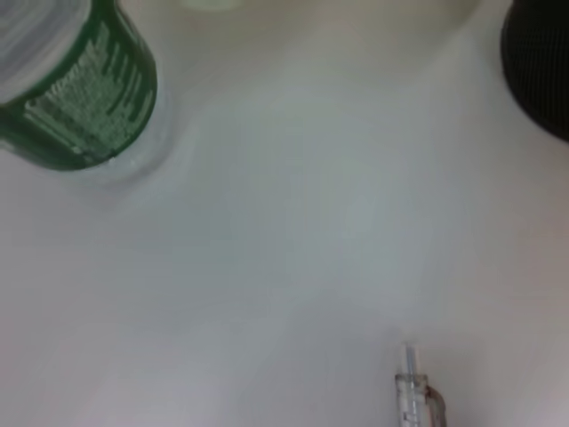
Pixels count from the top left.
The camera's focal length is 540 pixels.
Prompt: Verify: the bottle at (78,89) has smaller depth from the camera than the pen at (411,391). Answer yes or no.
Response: Yes.

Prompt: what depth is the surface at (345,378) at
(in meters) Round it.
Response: 0.19 m.

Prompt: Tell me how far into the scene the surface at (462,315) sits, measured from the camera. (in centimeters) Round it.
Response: 19 cm.

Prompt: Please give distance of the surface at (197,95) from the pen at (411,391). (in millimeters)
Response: 138 mm.

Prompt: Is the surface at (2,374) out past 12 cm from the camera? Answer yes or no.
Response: Yes.

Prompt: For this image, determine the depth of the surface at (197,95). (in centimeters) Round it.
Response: 22 cm.

